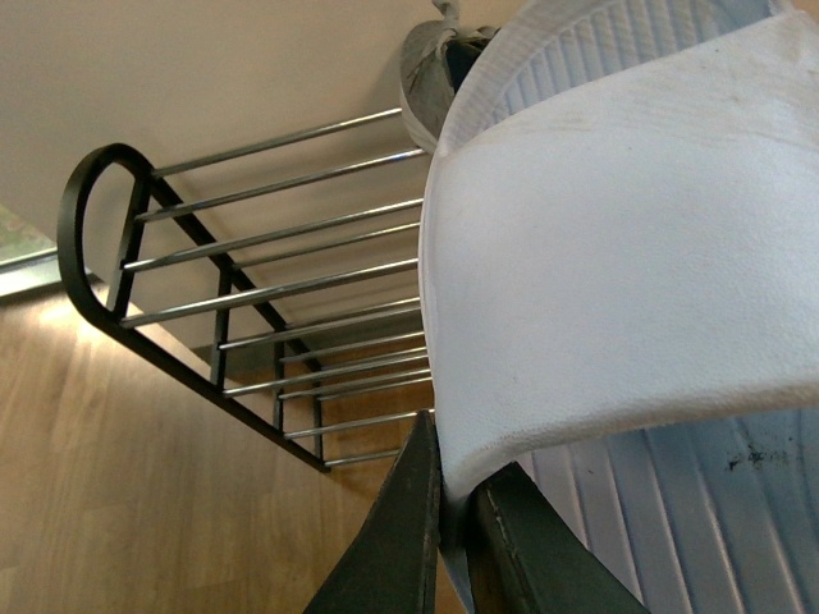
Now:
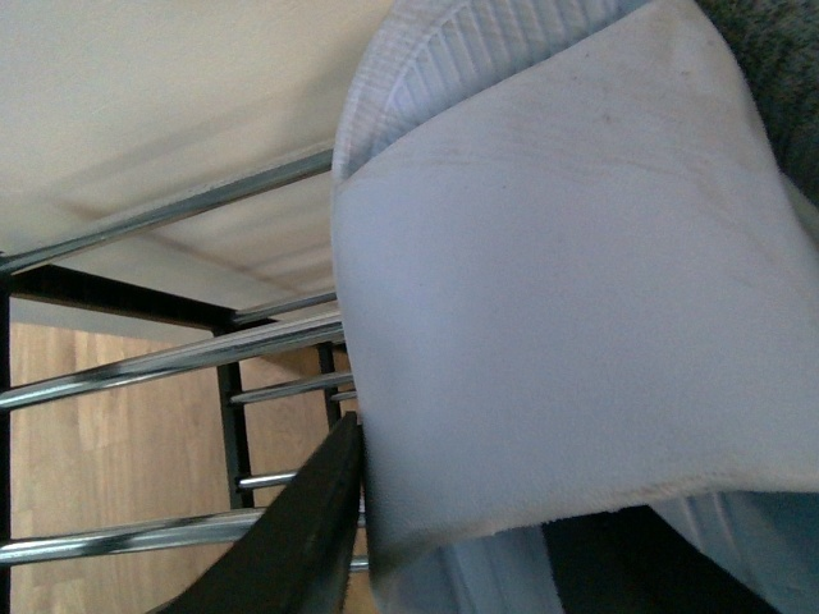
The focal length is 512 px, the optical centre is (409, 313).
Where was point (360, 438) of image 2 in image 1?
on the gripper
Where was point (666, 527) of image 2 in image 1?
on the gripper
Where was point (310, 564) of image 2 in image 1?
on the gripper
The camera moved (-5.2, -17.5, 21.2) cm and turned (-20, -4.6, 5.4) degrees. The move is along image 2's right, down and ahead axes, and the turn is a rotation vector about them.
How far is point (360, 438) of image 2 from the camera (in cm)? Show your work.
Match in image 1: it moves with the camera, so can't triangulate
Depth by eye ≈ 8.7 cm
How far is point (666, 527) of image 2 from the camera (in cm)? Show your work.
Match in image 1: it moves with the camera, so can't triangulate
Depth by eye ≈ 6.5 cm
